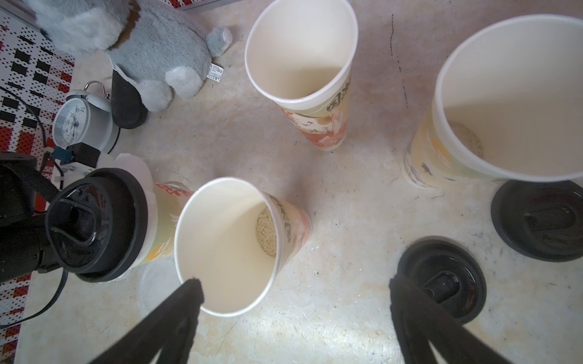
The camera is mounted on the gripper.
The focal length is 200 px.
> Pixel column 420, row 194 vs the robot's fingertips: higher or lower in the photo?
Pixel column 420, row 194 is higher in the photo.
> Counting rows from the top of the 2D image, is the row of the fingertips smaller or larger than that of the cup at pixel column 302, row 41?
The row number is larger for the fingertips.
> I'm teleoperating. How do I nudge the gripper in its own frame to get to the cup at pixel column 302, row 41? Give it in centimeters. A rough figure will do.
Measured from the fingertips in the gripper's frame, the cup at pixel column 302, row 41 lies 1 cm to the right, 11 cm up and 17 cm forward.
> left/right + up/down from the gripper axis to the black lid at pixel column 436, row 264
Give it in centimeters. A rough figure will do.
Go 17 cm to the right and 10 cm down.
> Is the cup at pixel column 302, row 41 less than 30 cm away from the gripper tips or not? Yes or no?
Yes.
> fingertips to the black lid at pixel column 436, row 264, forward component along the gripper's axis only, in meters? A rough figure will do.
Looks like 0.11 m.
